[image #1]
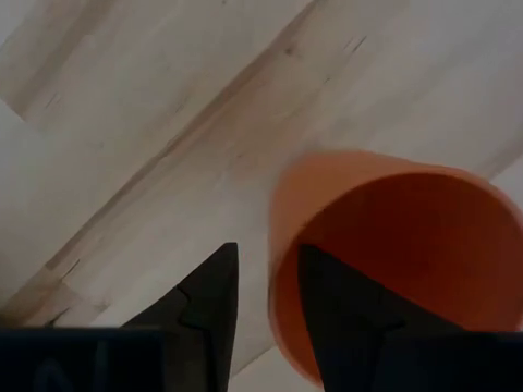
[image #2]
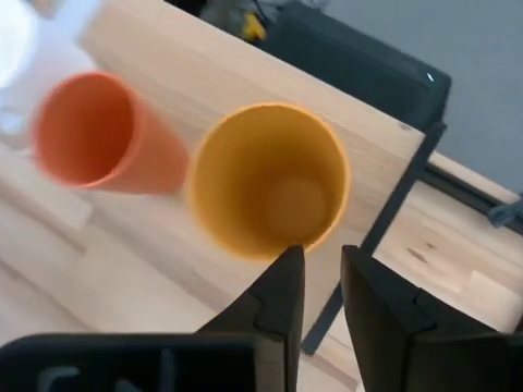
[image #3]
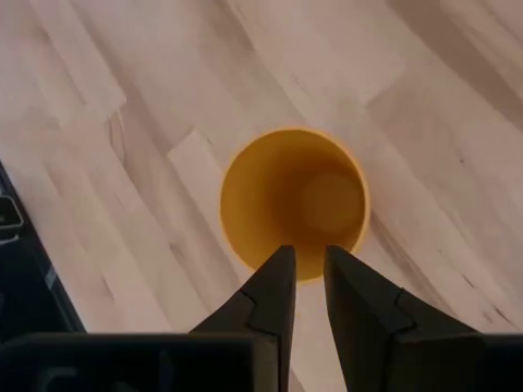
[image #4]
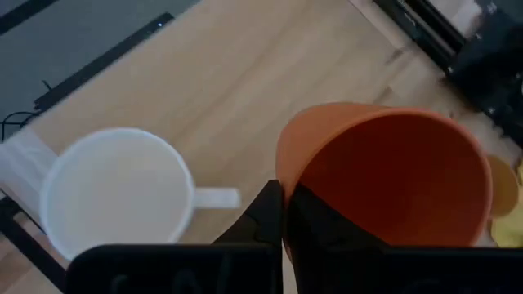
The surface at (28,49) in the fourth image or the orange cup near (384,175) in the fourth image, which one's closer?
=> It looks like the orange cup near (384,175) in the fourth image is nearer.
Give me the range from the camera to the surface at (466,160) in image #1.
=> Close to 19.9cm.
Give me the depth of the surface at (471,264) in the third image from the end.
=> Its depth is about 41.0cm.
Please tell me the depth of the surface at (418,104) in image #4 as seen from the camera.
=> About 49.4cm.
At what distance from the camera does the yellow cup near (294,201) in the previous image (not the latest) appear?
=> 31.0cm or so.
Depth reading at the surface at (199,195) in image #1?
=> About 19.4cm.
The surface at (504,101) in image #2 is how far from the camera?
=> I'd say 130.1cm.
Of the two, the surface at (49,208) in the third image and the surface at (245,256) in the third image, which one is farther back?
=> The more distant is the surface at (49,208) in the third image.
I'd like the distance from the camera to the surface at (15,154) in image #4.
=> About 23.1cm.
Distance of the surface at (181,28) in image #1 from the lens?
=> The surface at (181,28) in image #1 sits about 16.9cm away.
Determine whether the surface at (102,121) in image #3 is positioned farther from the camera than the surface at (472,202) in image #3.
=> yes
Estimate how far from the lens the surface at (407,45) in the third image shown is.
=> It's 28.9cm away.
